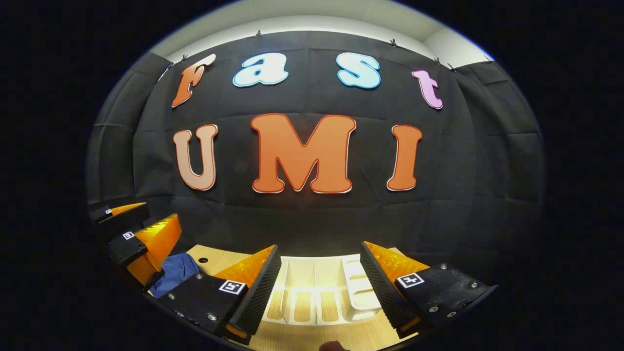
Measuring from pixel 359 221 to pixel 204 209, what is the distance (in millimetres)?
710

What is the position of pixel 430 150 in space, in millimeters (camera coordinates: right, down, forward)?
(576, -164, 601)

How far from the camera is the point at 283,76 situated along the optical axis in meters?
0.503

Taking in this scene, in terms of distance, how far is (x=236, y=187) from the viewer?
56.9 cm

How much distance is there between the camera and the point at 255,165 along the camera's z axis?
1.830ft

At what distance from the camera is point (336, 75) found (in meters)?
0.515

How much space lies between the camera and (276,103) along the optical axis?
0.521 meters

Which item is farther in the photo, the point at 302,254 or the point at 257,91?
the point at 302,254

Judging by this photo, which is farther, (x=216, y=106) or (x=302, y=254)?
(x=302, y=254)

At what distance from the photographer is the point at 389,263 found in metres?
0.097

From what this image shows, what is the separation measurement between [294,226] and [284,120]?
0.479 meters

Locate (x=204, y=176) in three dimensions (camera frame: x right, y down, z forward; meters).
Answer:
(-0.460, -0.016, 0.548)

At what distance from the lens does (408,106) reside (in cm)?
55.4

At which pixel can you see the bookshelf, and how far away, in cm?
[317,292], 41.4 cm

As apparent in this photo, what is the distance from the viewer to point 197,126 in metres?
0.500

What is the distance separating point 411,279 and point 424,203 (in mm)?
780

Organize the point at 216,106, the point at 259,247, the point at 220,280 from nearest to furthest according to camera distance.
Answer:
1. the point at 220,280
2. the point at 216,106
3. the point at 259,247

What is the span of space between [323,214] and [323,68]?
0.712m
